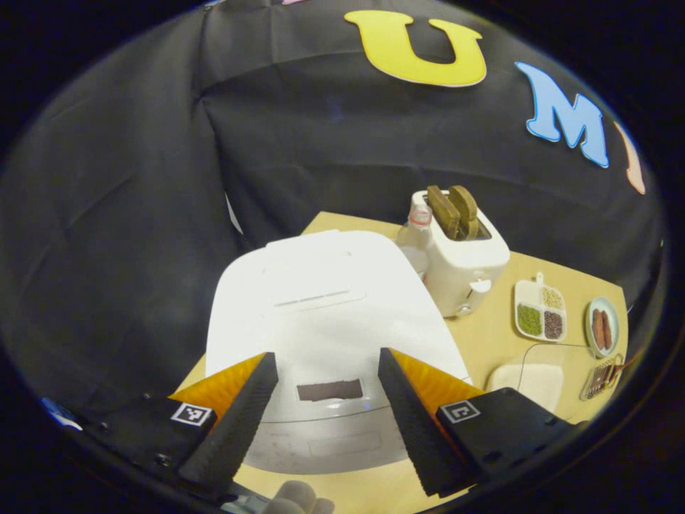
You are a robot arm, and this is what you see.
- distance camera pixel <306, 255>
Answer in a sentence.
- The camera sees pixel <306, 255> at a depth of 31.0 cm.
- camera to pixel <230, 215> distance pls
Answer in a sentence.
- Measured from the camera, pixel <230, 215> is 81.3 cm away.
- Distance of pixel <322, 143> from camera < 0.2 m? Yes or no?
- No
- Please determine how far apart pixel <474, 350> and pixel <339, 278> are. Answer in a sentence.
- A string stretched from pixel <474, 350> to pixel <339, 278> would measure 32.7 cm.
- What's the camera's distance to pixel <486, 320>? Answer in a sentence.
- Seen from the camera, pixel <486, 320> lies at a depth of 40.0 cm.
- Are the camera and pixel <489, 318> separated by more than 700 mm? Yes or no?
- No
